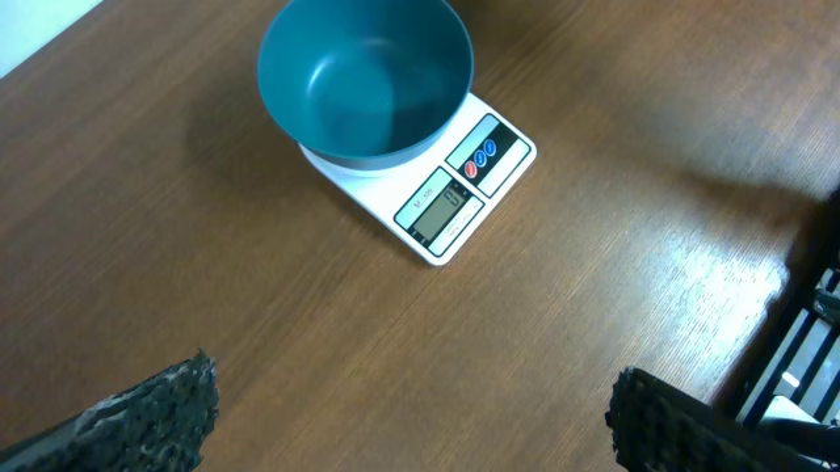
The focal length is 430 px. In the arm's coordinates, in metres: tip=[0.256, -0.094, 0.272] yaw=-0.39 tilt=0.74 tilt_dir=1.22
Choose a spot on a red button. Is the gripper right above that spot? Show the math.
Red button: pixel (470, 169)
Spot straight below the gripper: (428, 369)
Offset right in the picture ≈ 0.038 m
Offset up in the picture ≈ 0.179 m
Picture right, in the arm's axes = (cos(yaw), sin(yaw)) = (cos(-0.39), sin(-0.39)) = (0.925, -0.380)
Picture up, in the arm's axes = (-sin(yaw), cos(yaw)) = (0.380, 0.925)
Move = offset right * picture right + offset up * picture up = 0.038 * (0.925, -0.380) + 0.179 * (0.380, 0.925) = (0.103, 0.151) m
New position = tip + move = (0.256, -0.094) + (0.103, 0.151) = (0.359, 0.057) m
Distance to move = sqrt(0.103^2 + 0.151^2) = 0.183 m
Lined up (within 0.02 m)? 0.183 >= 0.02, so no
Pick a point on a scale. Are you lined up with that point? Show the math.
Scale: pixel (433, 196)
Spot straight below the gripper: (428, 369)
Offset right in the picture ≈ 0.004 m
Offset up in the picture ≈ 0.152 m
Picture right, in the arm's axes = (cos(yaw), sin(yaw)) = (cos(-0.39), sin(-0.39)) = (0.925, -0.380)
Picture up, in the arm's axes = (-sin(yaw), cos(yaw)) = (0.380, 0.925)
Move = offset right * picture right + offset up * picture up = 0.004 * (0.925, -0.380) + 0.152 * (0.380, 0.925) = (0.061, 0.139) m
New position = tip + move = (0.256, -0.094) + (0.061, 0.139) = (0.317, 0.045) m
Distance to move = sqrt(0.061^2 + 0.139^2) = 0.152 m
Lined up (within 0.02 m)? 0.152 >= 0.02, so no
